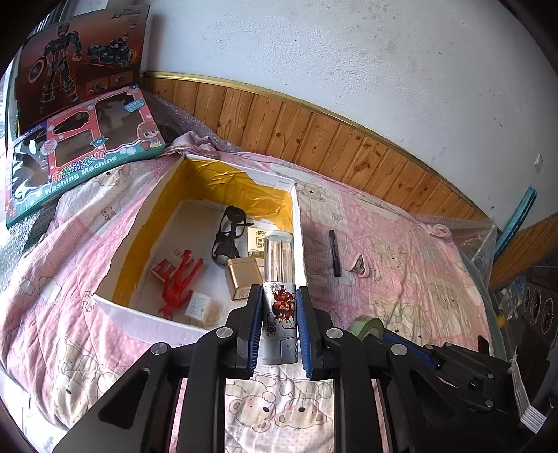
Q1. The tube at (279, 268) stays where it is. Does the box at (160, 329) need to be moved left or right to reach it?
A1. Right

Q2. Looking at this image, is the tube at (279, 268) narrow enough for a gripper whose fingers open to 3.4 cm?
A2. Yes

